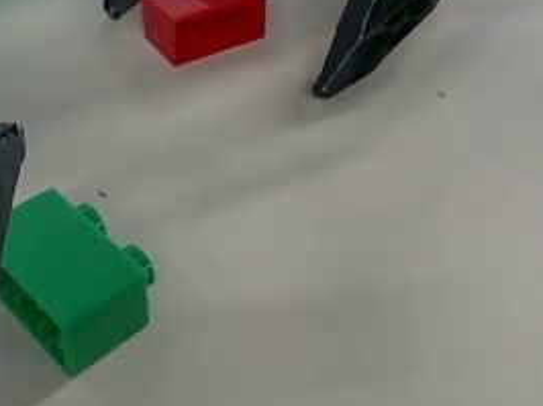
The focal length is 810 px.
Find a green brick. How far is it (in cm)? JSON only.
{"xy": [74, 286], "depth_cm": 14.6}
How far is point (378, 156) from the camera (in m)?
0.199
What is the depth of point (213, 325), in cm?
15.7
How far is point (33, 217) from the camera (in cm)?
16.0
